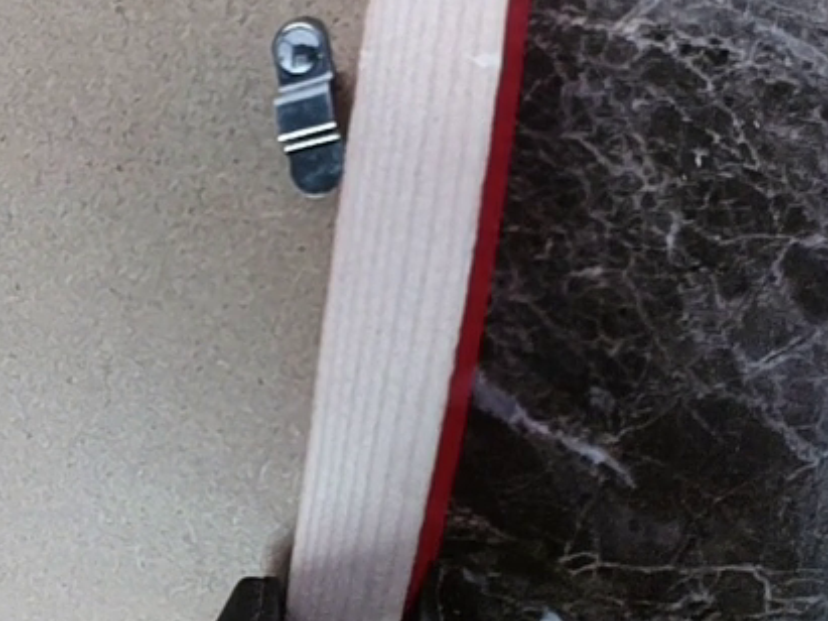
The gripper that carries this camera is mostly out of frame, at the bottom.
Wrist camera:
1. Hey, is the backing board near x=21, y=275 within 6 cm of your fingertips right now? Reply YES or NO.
NO
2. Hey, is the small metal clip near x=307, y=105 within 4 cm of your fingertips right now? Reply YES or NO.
NO
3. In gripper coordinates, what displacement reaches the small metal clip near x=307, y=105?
left 0.5 cm, up 6.7 cm, forward 2.4 cm
